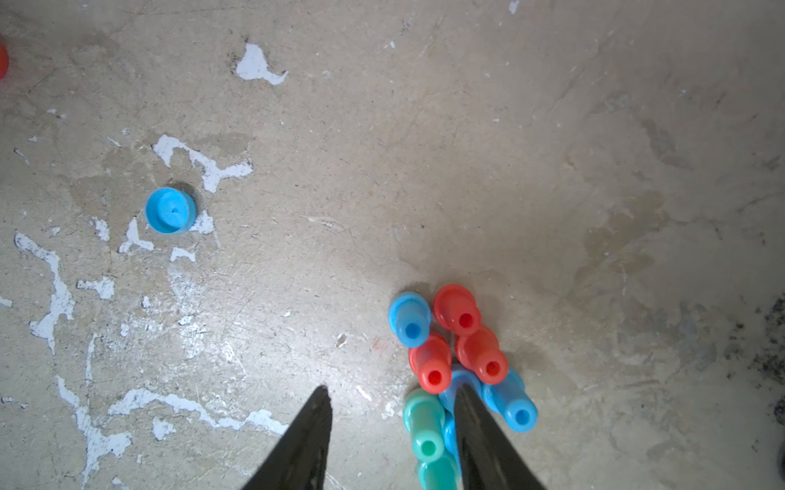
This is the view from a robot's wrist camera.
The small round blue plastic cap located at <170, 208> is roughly 30mm across.
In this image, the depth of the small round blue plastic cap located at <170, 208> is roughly 172mm.
